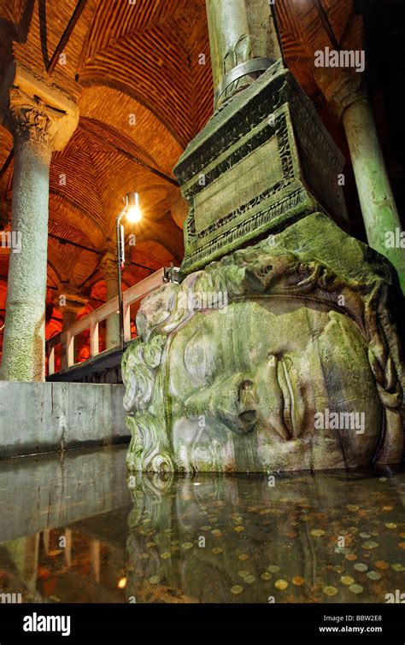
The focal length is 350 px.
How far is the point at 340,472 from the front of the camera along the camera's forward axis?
55.5 inches

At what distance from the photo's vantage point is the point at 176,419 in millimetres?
1736

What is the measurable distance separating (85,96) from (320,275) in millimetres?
9054

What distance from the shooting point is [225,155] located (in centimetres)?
250

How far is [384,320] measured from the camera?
5.71 ft

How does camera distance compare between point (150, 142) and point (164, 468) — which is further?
point (150, 142)

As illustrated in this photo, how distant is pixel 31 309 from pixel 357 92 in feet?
22.4

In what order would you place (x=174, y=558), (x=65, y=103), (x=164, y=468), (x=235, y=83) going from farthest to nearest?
(x=65, y=103) > (x=235, y=83) > (x=164, y=468) > (x=174, y=558)

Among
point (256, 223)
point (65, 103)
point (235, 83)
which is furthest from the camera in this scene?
point (65, 103)

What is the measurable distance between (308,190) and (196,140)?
1.10m

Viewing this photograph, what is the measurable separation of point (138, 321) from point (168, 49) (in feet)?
30.0

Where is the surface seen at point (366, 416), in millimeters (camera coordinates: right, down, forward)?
(696, 398, 1490)

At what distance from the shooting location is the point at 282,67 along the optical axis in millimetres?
2184

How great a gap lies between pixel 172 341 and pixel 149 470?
0.68 m

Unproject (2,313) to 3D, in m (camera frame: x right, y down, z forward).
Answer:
(-10.98, -0.52, 19.38)

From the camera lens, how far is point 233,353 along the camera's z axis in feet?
5.43

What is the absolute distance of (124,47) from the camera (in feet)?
26.0

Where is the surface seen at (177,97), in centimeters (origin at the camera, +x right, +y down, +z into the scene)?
(-65, -579, 908)

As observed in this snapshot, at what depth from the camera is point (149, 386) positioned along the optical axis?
1.95 metres

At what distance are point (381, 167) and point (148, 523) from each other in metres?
6.70

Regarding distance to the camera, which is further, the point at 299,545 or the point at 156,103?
the point at 156,103

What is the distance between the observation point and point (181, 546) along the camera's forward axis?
2.66 ft
